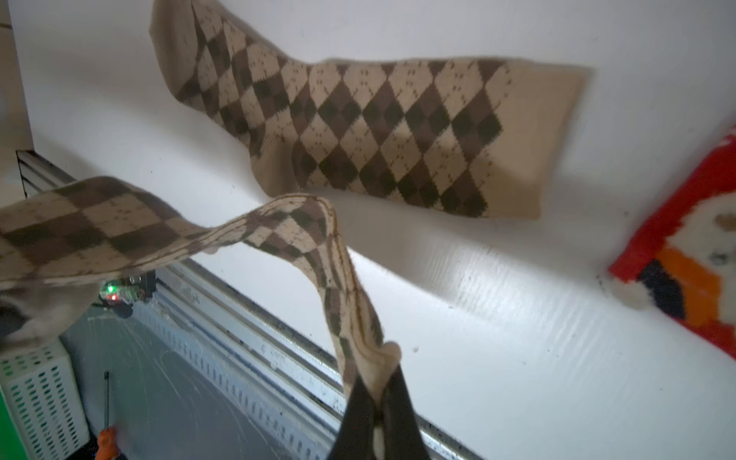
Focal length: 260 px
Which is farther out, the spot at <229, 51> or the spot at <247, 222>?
spot at <229, 51>

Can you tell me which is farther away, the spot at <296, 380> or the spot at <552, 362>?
spot at <296, 380>

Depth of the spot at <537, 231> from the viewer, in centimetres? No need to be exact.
14

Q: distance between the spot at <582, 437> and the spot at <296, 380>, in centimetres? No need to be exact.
22

